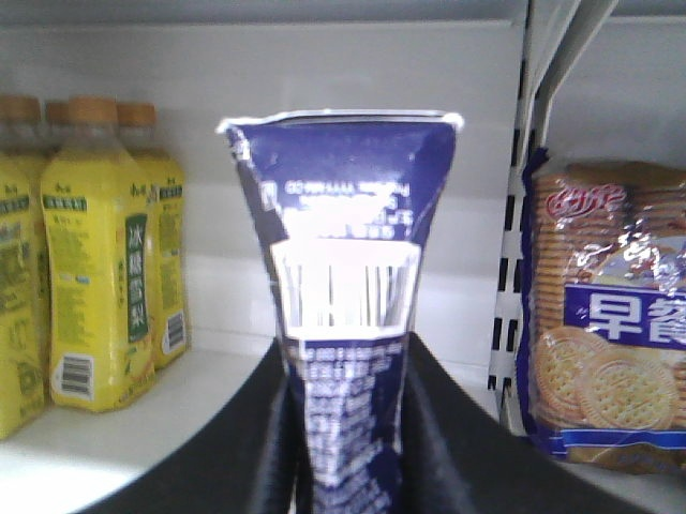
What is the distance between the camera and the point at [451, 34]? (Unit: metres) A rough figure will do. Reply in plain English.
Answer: The point at [451, 34] is at a depth of 0.38 metres.
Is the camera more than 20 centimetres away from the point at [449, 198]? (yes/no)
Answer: Yes.
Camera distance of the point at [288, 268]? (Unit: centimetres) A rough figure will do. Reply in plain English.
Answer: The distance between the lens and the point at [288, 268] is 8 centimetres.
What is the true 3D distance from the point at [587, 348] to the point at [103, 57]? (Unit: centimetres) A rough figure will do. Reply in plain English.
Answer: The distance separating the point at [587, 348] and the point at [103, 57] is roughly 42 centimetres.
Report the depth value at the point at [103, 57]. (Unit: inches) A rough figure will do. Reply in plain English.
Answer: The camera sees the point at [103, 57] at a depth of 17 inches.
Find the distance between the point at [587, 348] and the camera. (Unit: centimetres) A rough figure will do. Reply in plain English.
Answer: The depth of the point at [587, 348] is 32 centimetres.
